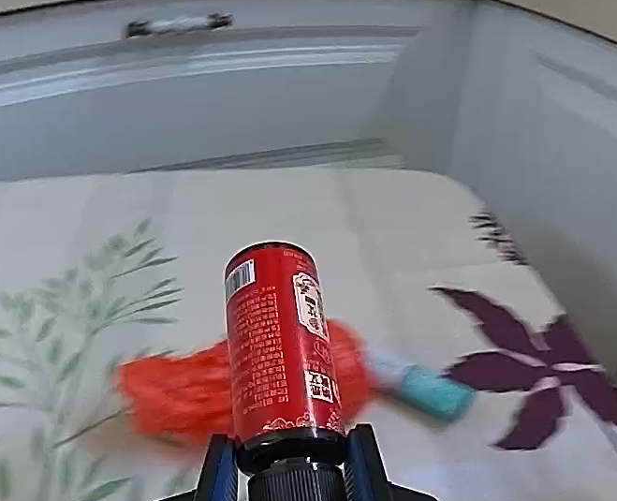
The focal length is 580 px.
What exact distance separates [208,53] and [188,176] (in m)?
0.268

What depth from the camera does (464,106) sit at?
0.824m

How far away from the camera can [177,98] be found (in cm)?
64.8

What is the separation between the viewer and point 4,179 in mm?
599

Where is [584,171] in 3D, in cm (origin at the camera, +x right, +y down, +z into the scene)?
(33.5, -10.2, 64.0)

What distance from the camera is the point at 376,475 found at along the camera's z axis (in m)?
0.094

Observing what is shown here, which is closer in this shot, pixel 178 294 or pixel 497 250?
pixel 178 294

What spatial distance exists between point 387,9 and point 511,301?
51.0 centimetres

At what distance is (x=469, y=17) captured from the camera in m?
0.753

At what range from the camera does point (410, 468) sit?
0.718 ft

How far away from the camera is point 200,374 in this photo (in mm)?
207

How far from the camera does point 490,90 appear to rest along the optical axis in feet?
2.515

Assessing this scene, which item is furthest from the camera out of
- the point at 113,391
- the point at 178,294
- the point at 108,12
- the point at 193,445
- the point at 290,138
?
the point at 290,138

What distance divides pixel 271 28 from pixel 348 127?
0.186 m

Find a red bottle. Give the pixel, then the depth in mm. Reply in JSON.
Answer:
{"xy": [280, 357], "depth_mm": 117}

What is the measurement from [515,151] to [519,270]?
45.0 cm

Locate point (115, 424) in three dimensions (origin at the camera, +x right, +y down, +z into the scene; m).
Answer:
(-0.083, 0.074, 0.228)

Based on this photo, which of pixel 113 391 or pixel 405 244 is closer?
pixel 113 391
